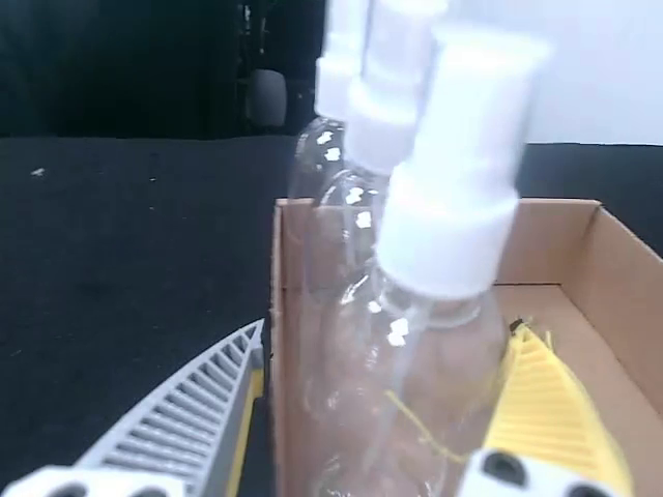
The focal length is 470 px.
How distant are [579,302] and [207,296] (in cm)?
19.8

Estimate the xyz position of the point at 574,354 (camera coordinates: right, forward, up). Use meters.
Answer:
(0.123, 0.228, -0.054)

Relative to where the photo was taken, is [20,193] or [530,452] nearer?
[530,452]

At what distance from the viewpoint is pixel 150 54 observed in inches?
19.46

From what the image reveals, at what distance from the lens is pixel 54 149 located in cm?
37.2

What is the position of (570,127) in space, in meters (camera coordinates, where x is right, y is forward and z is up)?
(0.550, 1.037, 0.253)

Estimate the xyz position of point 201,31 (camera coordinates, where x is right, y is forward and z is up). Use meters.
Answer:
(-0.126, 0.505, 0.227)

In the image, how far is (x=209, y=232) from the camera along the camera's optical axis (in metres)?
0.295

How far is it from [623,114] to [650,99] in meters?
0.059

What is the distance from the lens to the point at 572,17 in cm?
98.7

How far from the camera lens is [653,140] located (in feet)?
2.791

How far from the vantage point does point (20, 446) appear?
177mm

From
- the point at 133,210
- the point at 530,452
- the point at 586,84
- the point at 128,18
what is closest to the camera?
the point at 530,452

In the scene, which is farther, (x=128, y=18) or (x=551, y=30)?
(x=551, y=30)

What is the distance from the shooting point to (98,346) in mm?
217

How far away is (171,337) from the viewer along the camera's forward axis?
0.225 metres

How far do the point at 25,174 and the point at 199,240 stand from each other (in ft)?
0.508

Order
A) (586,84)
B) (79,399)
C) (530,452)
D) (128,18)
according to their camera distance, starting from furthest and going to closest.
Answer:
1. (586,84)
2. (128,18)
3. (79,399)
4. (530,452)

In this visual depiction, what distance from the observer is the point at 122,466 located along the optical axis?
0.078 m

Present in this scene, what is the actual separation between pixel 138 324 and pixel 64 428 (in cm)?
5.7

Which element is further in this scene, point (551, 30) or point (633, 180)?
point (551, 30)

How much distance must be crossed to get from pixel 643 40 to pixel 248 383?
1.030 m

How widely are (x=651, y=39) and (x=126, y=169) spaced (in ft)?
3.030
